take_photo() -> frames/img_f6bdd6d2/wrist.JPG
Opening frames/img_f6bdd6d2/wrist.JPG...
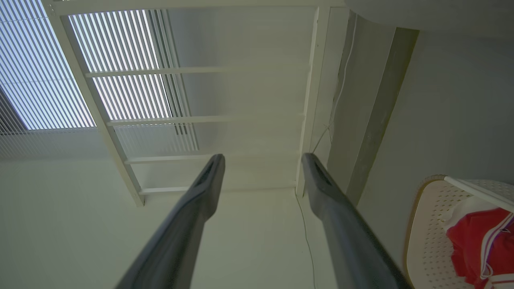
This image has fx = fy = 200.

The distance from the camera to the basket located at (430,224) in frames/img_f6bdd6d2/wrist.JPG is 414 millimetres.
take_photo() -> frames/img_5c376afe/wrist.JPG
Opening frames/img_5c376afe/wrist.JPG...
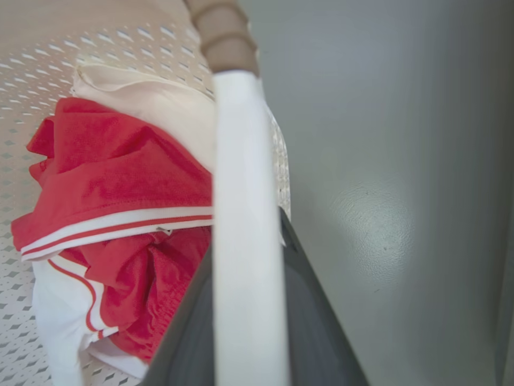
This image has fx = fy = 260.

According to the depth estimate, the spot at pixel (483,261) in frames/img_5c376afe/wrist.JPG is 274 millimetres from the camera.
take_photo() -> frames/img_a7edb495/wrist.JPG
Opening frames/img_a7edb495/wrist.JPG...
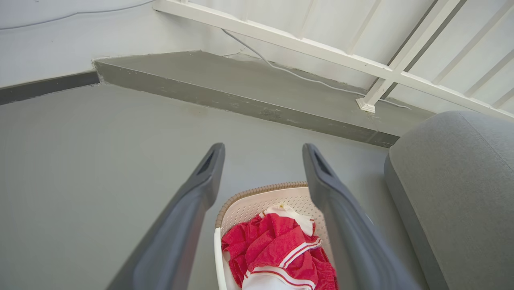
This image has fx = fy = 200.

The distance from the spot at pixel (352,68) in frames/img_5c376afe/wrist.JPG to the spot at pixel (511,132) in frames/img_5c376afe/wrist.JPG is 181 millimetres.
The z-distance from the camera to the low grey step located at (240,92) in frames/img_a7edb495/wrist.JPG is 679 millimetres.
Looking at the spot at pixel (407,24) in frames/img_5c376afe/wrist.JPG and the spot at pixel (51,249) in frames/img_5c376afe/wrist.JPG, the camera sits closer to the spot at pixel (51,249) in frames/img_5c376afe/wrist.JPG.
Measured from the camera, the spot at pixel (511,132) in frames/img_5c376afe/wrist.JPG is 275 millimetres away.
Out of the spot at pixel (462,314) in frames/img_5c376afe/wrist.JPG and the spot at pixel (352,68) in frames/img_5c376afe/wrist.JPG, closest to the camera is the spot at pixel (462,314) in frames/img_5c376afe/wrist.JPG.
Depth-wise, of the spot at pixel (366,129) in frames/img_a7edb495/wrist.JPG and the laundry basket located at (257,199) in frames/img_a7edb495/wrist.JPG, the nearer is the laundry basket located at (257,199) in frames/img_a7edb495/wrist.JPG.
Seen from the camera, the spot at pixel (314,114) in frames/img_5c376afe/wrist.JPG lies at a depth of 335 millimetres.
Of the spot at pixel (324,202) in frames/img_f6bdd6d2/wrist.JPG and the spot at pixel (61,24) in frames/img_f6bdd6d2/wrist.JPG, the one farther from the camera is the spot at pixel (61,24) in frames/img_f6bdd6d2/wrist.JPG.
